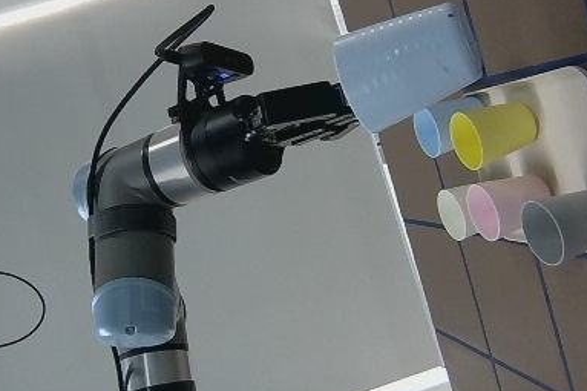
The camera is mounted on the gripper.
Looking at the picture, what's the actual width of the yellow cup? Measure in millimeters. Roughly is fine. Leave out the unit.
65
